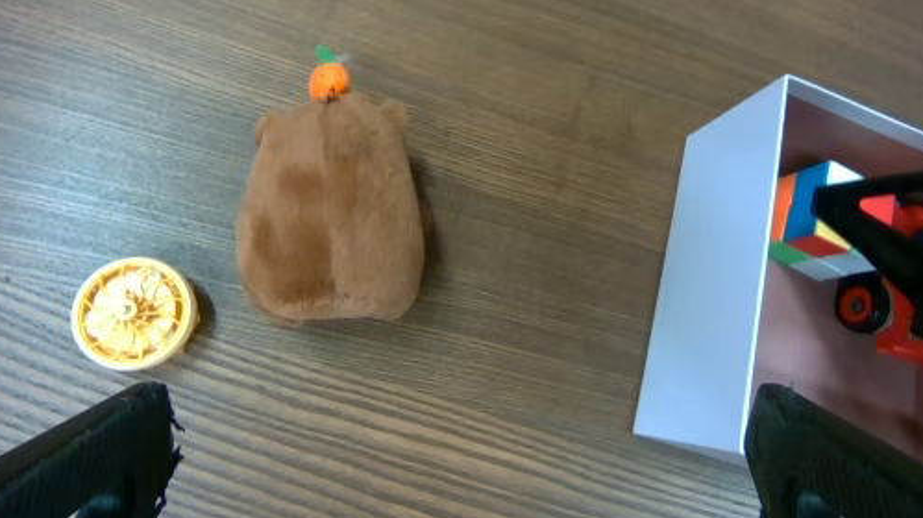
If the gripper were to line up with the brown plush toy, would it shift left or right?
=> left
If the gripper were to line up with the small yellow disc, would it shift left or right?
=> left
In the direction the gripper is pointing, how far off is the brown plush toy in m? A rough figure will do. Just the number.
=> 0.15
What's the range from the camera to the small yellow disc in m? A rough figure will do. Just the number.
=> 0.27
